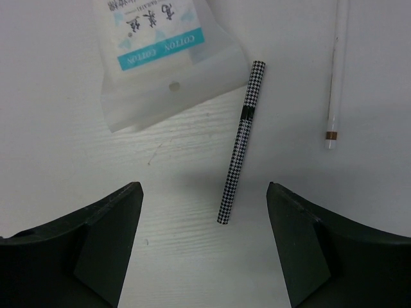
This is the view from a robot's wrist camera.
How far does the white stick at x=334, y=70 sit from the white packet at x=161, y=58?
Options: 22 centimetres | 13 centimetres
13 centimetres
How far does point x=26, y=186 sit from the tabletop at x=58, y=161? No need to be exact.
4 centimetres
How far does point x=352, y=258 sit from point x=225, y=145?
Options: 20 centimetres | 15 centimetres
15 centimetres
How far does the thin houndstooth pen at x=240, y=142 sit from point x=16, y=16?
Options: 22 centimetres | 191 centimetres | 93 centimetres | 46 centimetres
22 centimetres
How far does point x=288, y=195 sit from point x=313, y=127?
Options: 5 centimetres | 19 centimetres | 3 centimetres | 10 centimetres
10 centimetres
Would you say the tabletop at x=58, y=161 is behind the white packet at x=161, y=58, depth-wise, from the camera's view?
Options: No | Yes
Yes
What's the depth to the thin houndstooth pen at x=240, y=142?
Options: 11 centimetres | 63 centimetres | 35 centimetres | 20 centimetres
20 centimetres
